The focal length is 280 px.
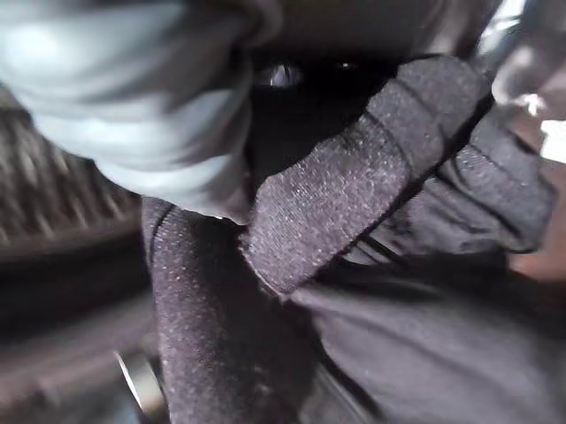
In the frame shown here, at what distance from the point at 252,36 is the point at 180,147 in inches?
1.14

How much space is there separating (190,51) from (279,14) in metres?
0.024

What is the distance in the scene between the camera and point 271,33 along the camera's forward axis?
6.3cm

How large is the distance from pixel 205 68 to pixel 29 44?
0.027 meters

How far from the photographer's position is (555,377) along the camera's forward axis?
0.088 meters

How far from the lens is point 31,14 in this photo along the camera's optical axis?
0.135 ft

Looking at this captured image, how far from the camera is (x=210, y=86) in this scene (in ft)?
0.192

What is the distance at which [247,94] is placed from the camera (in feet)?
0.225

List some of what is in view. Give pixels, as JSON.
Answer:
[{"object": "dark cloth", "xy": [371, 176]}, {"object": "pale blue cloth", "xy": [133, 88]}]

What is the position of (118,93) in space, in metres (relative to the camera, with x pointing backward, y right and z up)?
(-0.048, -0.026, 0.023)

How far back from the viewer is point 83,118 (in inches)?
2.24

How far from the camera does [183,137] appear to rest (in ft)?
0.200

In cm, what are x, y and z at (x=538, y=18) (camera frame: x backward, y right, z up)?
(-11.3, 11.2, 8.6)

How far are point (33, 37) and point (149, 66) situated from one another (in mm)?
16

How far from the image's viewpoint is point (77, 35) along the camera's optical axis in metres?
0.040
